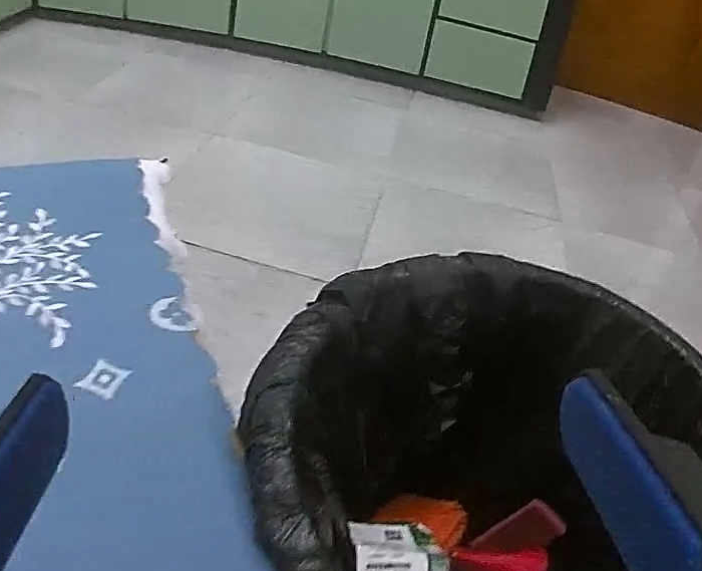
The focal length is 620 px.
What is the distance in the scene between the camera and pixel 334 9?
196.5 centimetres

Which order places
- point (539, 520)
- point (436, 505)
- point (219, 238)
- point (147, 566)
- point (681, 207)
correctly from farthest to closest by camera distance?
point (681, 207) → point (219, 238) → point (436, 505) → point (539, 520) → point (147, 566)

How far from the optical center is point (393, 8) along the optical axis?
192.5 cm

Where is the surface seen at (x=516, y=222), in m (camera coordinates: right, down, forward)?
(0.426, -0.154, 1.532)

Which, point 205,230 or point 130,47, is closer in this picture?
point 205,230

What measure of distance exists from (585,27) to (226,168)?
1717mm

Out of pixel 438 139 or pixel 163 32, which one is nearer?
pixel 438 139

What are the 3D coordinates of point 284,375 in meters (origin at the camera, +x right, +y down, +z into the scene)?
(-0.037, 0.051, 0.340)

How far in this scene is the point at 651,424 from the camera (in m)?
0.428

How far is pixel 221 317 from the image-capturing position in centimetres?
110.6

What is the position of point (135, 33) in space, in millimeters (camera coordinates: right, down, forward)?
(-833, -961, 2133)

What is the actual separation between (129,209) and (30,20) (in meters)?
2.240

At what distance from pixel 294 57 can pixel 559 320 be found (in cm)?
188.9

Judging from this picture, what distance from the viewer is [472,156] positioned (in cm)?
177.7

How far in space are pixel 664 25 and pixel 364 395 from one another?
2527 millimetres

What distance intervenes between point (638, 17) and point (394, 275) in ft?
7.963

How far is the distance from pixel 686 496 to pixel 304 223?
131.7cm

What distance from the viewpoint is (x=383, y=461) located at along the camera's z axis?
47.6cm

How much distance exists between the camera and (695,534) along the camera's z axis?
0.074 metres

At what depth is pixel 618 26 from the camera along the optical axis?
7.427ft

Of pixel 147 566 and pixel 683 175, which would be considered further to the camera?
pixel 683 175

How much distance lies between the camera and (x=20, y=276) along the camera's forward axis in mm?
378

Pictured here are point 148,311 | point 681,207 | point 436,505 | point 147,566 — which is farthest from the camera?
point 681,207
